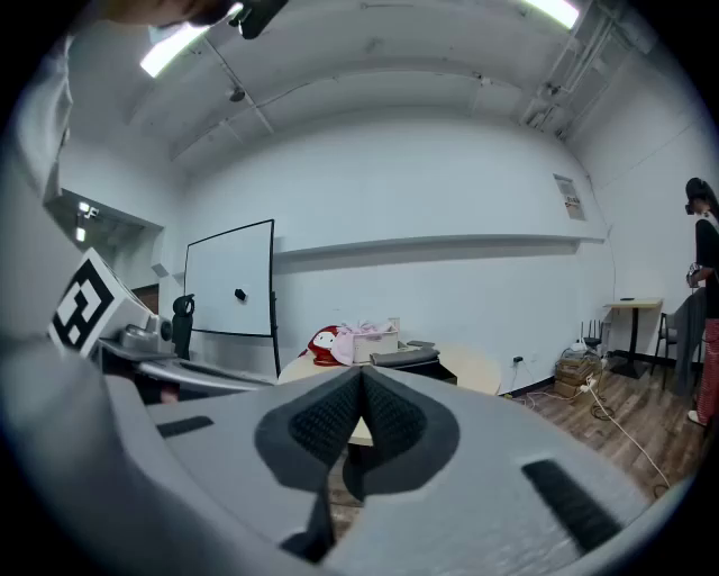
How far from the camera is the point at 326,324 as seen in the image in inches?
53.89

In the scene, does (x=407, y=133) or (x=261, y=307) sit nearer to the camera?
(x=261, y=307)

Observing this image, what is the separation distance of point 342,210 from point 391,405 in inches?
54.42

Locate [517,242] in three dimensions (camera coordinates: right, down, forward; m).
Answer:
(1.380, -0.373, 1.164)

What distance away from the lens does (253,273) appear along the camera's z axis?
1175mm

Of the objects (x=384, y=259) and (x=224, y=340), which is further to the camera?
(x=224, y=340)

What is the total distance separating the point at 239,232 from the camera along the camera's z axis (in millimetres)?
1235

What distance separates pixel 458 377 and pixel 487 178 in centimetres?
160.0

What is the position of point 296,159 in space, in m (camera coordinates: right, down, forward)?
(-0.654, -1.258, 1.415)

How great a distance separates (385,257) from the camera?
134.1 centimetres

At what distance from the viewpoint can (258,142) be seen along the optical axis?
5.049 feet

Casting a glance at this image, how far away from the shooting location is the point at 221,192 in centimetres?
153.4

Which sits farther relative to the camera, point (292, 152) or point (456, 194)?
point (292, 152)

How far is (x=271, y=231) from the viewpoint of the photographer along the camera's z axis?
119.1 cm

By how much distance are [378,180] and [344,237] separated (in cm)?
57.1

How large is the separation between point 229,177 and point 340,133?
1.415 m

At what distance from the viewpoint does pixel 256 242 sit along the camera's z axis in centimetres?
119.9

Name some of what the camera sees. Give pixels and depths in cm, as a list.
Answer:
- whiteboard (230, 281): 120.0 cm
